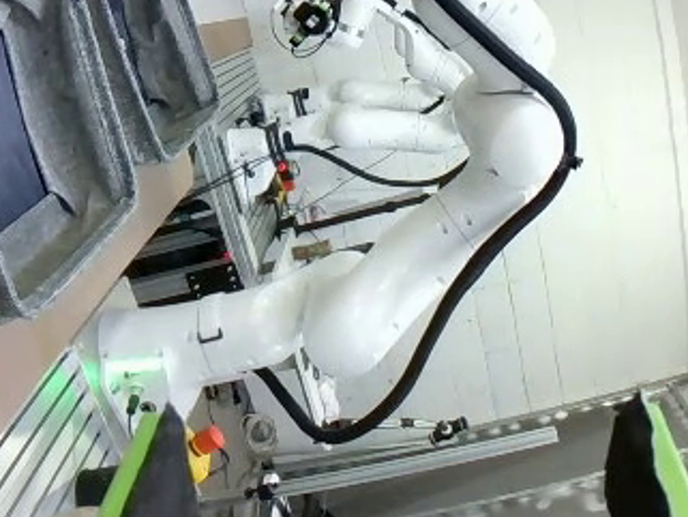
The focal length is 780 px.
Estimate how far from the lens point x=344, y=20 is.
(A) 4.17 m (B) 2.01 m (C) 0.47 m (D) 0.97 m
B
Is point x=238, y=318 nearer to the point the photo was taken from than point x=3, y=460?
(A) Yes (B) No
B
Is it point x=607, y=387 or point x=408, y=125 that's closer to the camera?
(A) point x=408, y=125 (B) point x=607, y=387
A
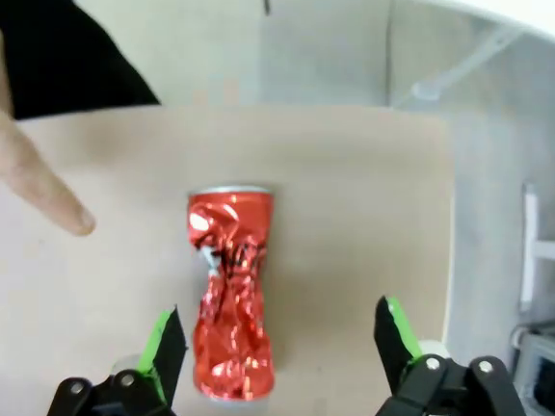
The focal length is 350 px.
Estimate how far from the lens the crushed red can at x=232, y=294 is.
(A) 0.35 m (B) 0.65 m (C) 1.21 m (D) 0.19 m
D
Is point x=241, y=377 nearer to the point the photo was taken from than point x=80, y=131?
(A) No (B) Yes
B
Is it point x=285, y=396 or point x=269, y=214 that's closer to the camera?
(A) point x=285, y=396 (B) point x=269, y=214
B
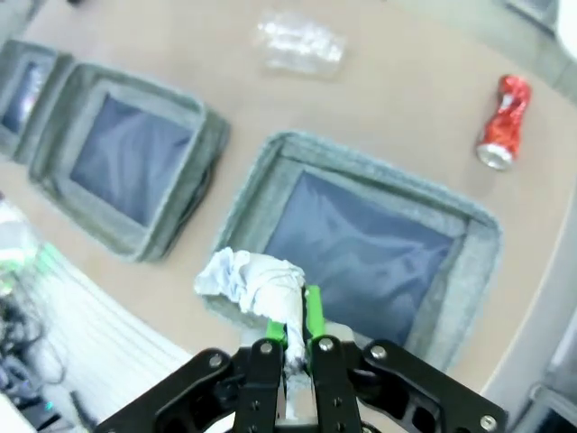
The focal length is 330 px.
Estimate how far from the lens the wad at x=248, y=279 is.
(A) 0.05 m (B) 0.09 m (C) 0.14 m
C
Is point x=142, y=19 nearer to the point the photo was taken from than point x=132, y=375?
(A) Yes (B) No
A
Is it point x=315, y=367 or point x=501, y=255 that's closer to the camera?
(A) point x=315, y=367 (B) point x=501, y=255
A
